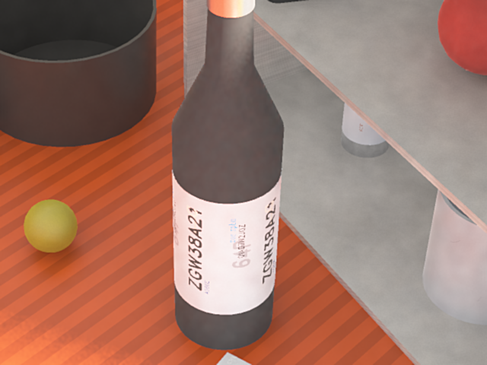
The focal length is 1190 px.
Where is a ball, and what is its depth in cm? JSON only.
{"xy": [50, 226], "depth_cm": 94.4}
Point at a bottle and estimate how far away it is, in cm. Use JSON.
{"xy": [226, 189], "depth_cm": 79.2}
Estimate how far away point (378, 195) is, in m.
1.03
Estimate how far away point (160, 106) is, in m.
1.12
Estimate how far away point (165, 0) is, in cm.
125.5
